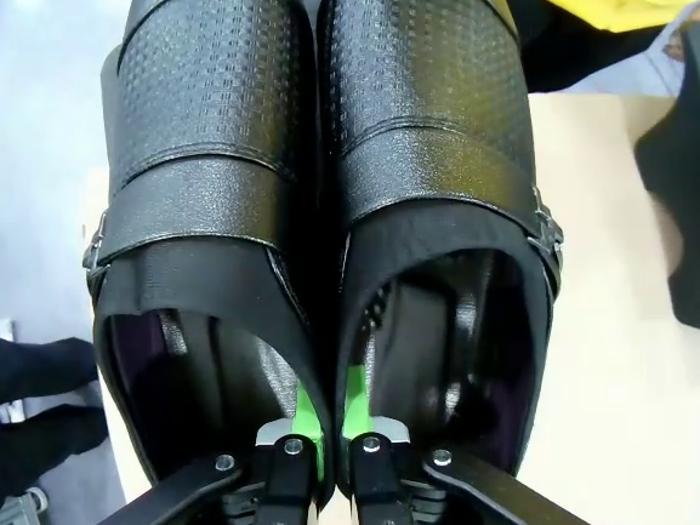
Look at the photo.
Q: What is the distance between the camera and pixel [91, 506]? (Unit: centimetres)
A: 108.2 cm
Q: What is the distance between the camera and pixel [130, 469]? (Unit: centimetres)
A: 28.3 cm
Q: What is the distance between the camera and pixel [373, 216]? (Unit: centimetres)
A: 11.3 cm
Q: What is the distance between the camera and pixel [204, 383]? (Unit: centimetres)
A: 13.3 cm
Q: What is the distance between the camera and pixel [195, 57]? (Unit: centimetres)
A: 12.7 cm
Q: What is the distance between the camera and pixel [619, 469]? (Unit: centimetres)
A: 29.1 cm
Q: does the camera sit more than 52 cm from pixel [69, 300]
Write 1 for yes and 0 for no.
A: 1
